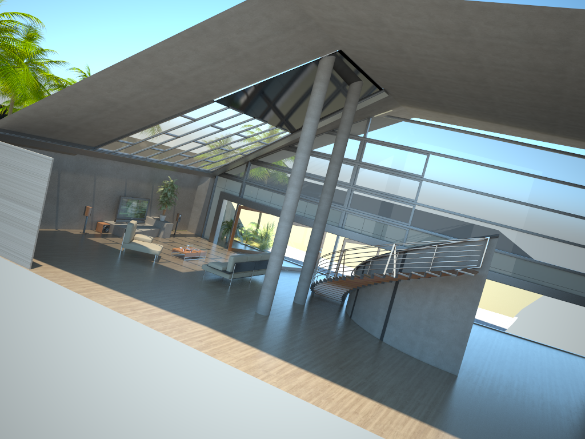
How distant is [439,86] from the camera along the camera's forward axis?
1389 cm

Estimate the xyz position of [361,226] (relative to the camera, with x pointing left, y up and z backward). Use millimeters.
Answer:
(-2568, -266, -18902)

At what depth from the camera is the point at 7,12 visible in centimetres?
1795

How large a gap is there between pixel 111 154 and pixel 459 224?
12.1 m

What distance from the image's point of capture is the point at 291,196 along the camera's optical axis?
43.1 feet

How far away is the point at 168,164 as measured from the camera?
1936cm

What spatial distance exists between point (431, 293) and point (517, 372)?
3.79m

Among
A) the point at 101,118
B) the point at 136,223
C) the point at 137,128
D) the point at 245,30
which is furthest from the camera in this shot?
the point at 136,223

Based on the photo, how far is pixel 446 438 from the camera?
351 inches

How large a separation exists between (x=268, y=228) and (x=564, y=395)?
12.8m

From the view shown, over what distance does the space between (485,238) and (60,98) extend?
10824 mm

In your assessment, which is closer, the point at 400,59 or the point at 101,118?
the point at 400,59

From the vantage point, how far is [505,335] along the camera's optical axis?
18.6m

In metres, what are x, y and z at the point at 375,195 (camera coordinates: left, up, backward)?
(-3.04, 0.87, -18.69)

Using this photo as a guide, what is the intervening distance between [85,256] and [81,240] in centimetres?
203

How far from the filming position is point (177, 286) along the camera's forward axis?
555 inches

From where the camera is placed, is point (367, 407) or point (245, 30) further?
point (245, 30)

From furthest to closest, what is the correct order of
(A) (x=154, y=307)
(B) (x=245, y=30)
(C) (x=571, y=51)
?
(A) (x=154, y=307) → (B) (x=245, y=30) → (C) (x=571, y=51)

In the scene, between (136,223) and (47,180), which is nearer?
(47,180)

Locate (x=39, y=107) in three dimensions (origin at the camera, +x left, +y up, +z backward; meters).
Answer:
(6.25, 2.78, -12.53)

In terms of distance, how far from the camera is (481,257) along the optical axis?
12.3 m

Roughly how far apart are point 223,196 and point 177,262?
565cm

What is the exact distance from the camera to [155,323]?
10.8m
